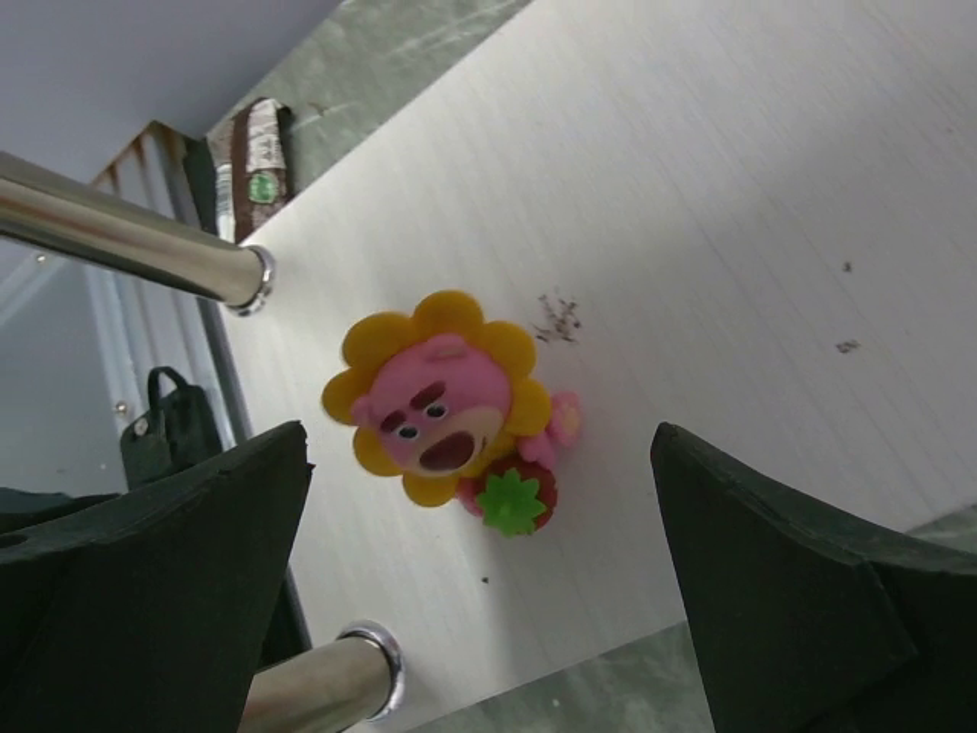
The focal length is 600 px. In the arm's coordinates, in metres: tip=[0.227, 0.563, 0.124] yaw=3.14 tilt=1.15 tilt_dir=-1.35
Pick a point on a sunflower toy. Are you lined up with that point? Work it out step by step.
Sunflower toy: pixel (449, 413)
Spot straight below the gripper: (478, 437)
Gap right in the image ≈ -0.002 m
Gap up in the image ≈ 0.005 m
Image right, in the arm's axes = (cos(yaw), sin(yaw)) = (cos(3.14), sin(3.14)) = (-1.000, 0.002)
Image up, in the arm's axes = (-sin(yaw), cos(yaw)) = (-0.002, -1.000)
Move = gap right · image right + gap up · image up = -0.002 · (-1.000, 0.002) + 0.005 · (-0.002, -1.000) = (0.002, -0.005) m
New position = tip + move = (0.227, 0.563) + (0.002, -0.005) = (0.229, 0.558) m
Distance to move = √(0.002² + (-0.005)²) = 0.005 m
Lined up (within 0.02 m)? 0.005 < 0.02, so yes
